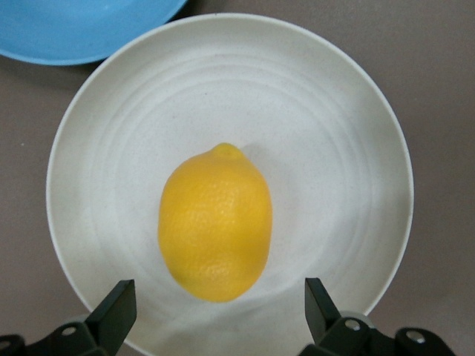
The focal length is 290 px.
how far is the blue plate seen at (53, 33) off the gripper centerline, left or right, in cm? left 10.8
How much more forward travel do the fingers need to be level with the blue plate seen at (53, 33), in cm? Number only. 3.7
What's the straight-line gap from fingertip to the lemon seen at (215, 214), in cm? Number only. 5.2
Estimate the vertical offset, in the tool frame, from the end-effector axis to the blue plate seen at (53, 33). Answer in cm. up 15.0
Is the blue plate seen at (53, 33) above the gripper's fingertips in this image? yes
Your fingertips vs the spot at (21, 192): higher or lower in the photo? lower
